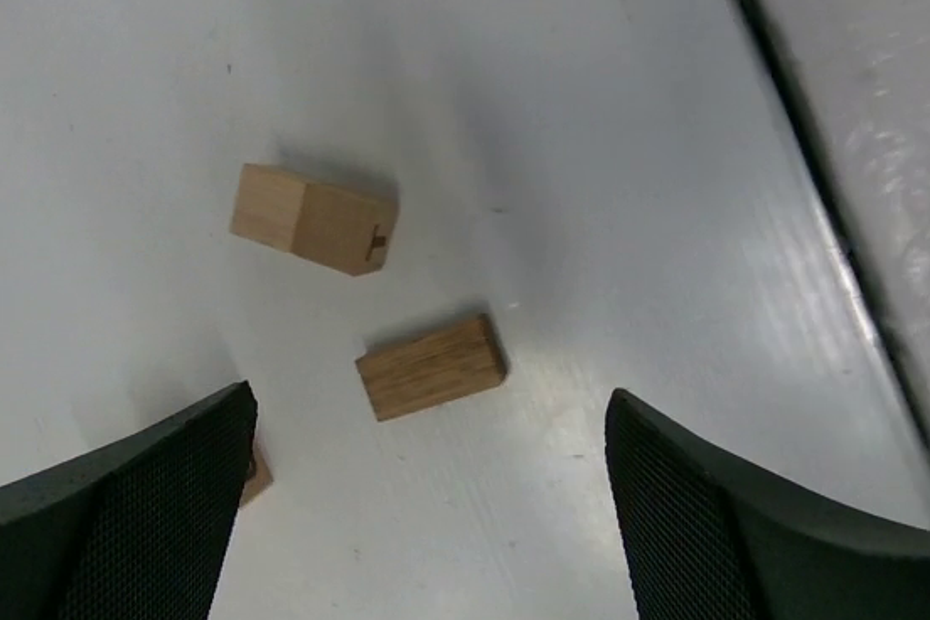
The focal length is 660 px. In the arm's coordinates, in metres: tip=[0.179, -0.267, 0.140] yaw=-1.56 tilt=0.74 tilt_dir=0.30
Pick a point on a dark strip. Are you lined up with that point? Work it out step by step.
Dark strip: pixel (817, 169)
Spot straight below the gripper: (521, 311)
Gap right in the picture ≈ 0.109 m
Gap up in the picture ≈ 0.059 m
Picture right, in the arm's axes = (cos(yaw), sin(yaw)) = (cos(-1.56), sin(-1.56)) = (0.011, -1.000)
Picture up, in the arm's axes = (-sin(yaw), cos(yaw)) = (1.000, 0.011)
Move = gap right × picture right + gap up × picture up = 0.109 × (0.011, -1.000) + 0.059 × (1.000, 0.011) = (0.060, -0.108) m
Goal = tip + move = (0.179, -0.267) + (0.060, -0.108) = (0.239, -0.375) m
Distance to move = √(0.060² + (-0.108)²) = 0.124 m
Lined up (within 0.02 m)? 0.124 ≥ 0.02, so no
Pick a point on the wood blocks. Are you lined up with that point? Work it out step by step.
Wood blocks: pixel (428, 368)
Spot straight below the gripper: (521, 311)
Gap right in the picture ≈ -0.036 m
Gap up in the picture ≈ -0.024 m
Picture right, in the arm's axes = (cos(yaw), sin(yaw)) = (cos(-1.56), sin(-1.56)) = (0.011, -1.000)
Picture up, in the arm's axes = (-sin(yaw), cos(yaw)) = (1.000, 0.011)
Move = gap right × picture right + gap up × picture up = -0.036 × (0.011, -1.000) + (-0.024) × (1.000, 0.011) = (-0.024, 0.036) m
Goal = tip + move = (0.179, -0.267) + (-0.024, 0.036) = (0.155, -0.231) m
Distance to move = √((-0.024)² + 0.036²) = 0.043 m
Lined up (within 0.02 m)? 0.043 ≥ 0.02, so no
